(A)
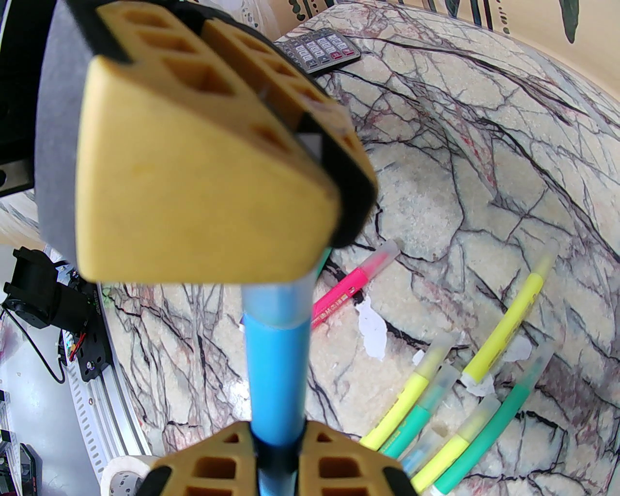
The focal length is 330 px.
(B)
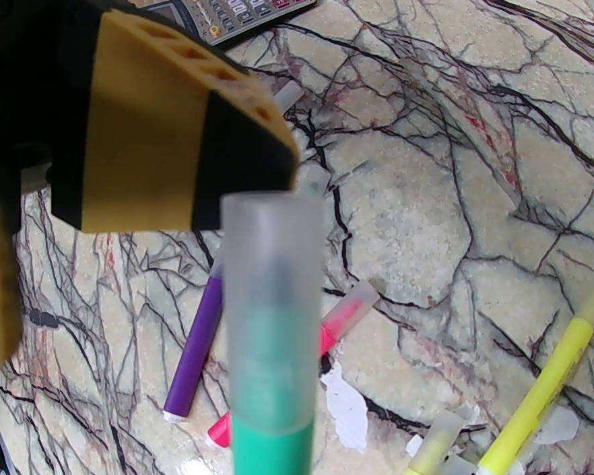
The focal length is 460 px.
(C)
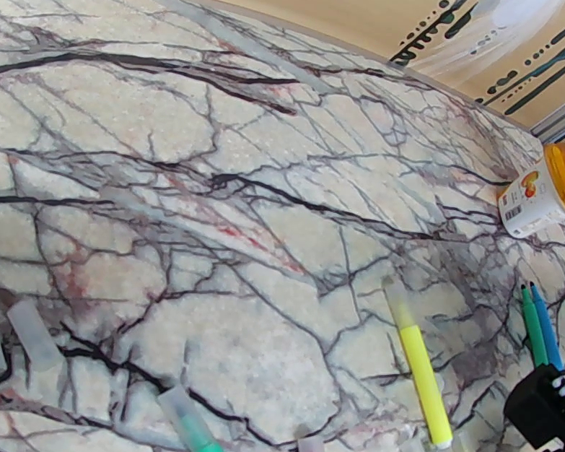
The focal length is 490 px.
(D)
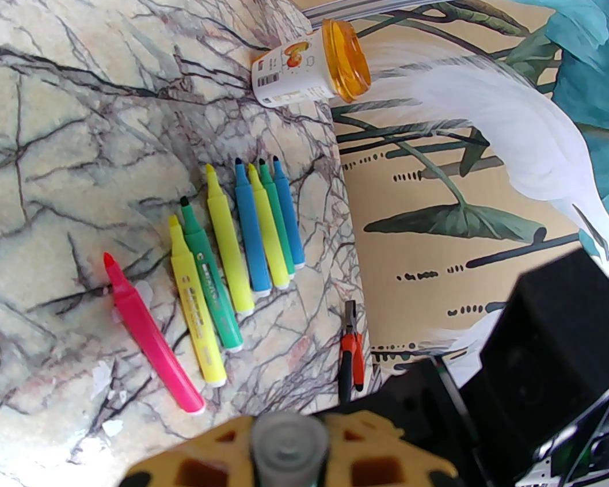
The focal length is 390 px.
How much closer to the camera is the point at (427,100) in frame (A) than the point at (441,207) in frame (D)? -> 14.8 inches.
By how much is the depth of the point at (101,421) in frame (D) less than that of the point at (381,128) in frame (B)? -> 5.7 inches.
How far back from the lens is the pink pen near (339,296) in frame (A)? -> Roughly 10.0 inches.
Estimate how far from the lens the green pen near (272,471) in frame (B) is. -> Roughly 2.6 inches.
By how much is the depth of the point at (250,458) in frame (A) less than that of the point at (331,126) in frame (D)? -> 23.0 inches.
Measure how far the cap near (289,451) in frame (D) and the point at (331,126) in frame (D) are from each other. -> Roughly 24.9 inches.
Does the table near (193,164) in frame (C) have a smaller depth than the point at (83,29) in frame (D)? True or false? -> False.
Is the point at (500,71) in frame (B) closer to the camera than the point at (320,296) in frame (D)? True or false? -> True.
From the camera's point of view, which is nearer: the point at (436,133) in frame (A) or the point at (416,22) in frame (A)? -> The point at (436,133) in frame (A).
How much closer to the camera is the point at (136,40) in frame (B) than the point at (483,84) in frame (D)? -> 20.6 inches.
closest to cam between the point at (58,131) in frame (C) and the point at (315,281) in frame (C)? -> The point at (58,131) in frame (C).
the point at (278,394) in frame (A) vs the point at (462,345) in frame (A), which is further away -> The point at (462,345) in frame (A).
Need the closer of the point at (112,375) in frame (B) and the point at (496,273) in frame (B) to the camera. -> The point at (496,273) in frame (B).
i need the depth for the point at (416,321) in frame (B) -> Roughly 9.7 inches.
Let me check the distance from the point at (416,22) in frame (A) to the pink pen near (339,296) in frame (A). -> Roughly 18.2 inches.
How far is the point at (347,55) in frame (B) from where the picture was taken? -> Roughly 14.1 inches.
